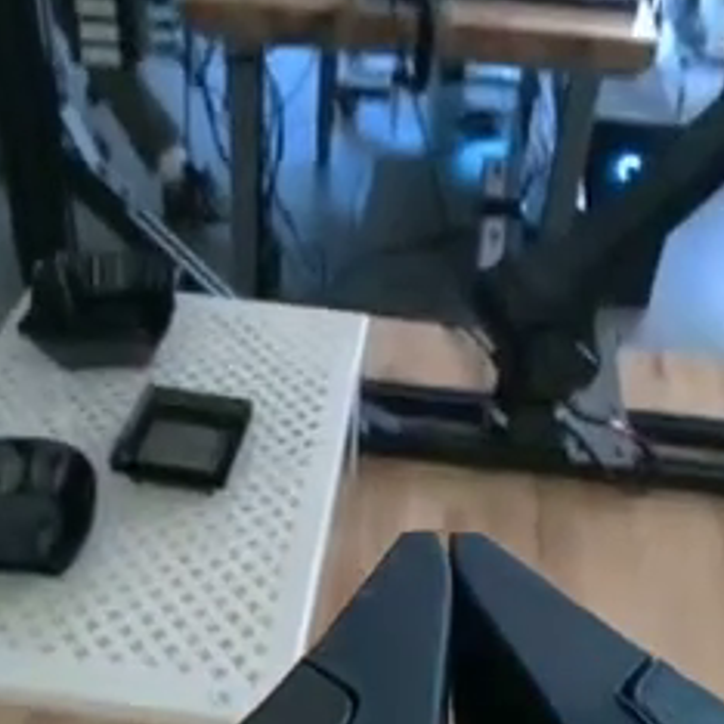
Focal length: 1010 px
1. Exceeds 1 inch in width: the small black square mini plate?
Yes.
